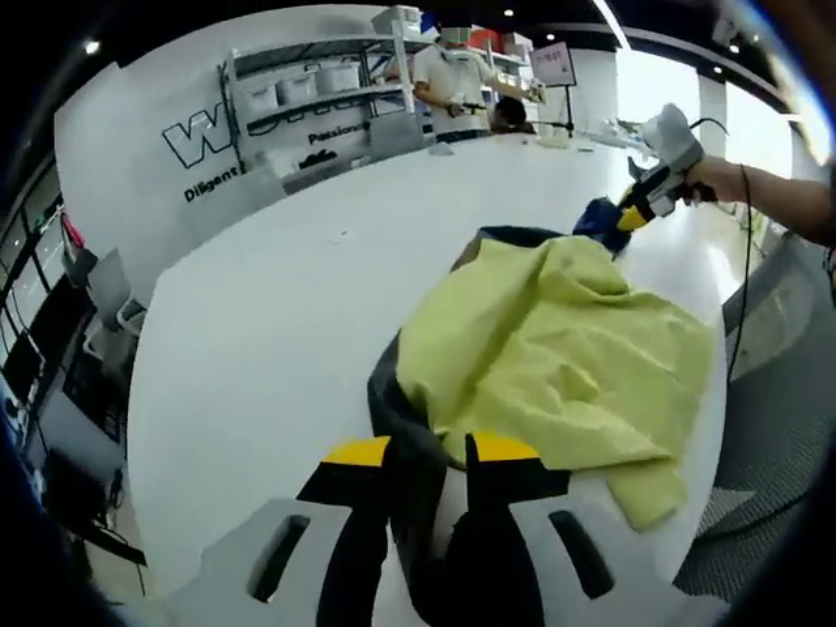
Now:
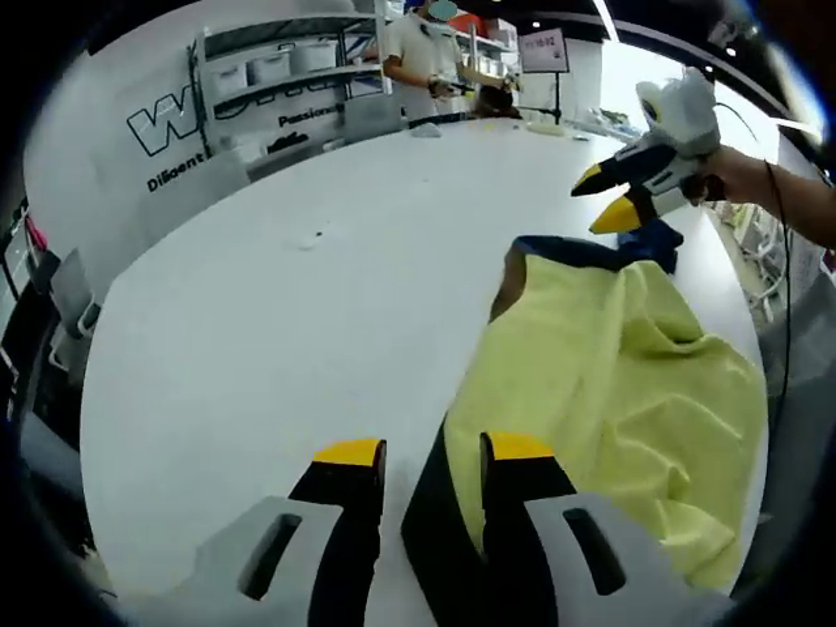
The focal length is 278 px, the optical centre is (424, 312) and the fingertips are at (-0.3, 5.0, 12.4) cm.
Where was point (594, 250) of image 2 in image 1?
[544, 234]
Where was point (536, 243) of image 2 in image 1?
[494, 231]
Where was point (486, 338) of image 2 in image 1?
[426, 301]
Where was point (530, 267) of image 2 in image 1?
[484, 247]
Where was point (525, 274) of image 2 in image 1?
[478, 252]
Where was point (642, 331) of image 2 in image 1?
[559, 284]
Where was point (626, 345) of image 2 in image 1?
[544, 294]
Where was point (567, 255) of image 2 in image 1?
[518, 238]
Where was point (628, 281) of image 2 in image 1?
[550, 249]
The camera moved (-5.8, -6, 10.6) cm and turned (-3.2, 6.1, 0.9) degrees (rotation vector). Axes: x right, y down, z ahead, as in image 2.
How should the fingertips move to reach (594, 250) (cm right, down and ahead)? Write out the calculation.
Match in image 1: (544, 234)
Lens distortion: too large to triangulate
Estimated depth ≈ 23.9 cm
Right of the camera ≈ 17.4 cm
Down from the camera ≈ -6.4 cm
From the fingertips = (right, down, depth) - fingertips = (17.4, -6.4, 23.9) - (-0.3, 5.0, 12.4) = (17.7, -11.4, 11.5) cm
Between the fingers? no
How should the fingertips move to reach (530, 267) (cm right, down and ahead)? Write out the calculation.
Match in image 1: (484, 247)
Lens distortion: small
Corrected for the turn = (484, 247) rotated by (3.2, -6.1, -0.9) degrees = (453, 231)
Shift in x = 453 - 530 = -77 px
Pixels from centre = 453 - 424 = 29 px
Depth = (focal length * move right - pixels from centre * move ahead) / shift = (278 * (-5.8) - 29 * 10.6) / (-77) = (-1612.4 - 307.4) / (-77) = -1919.8 / (-77) = 24.9 cm
Right of the camera ≈ 10.2 cm
Down from the camera ≈ -4.4 cm
From the fingertips = (right, down, depth) - fingertips = (10.2, -4.4, 24.9) - (-0.3, 5.0, 12.4) = (10.5, -9.4, 12.5) cm
Between the fingers? no
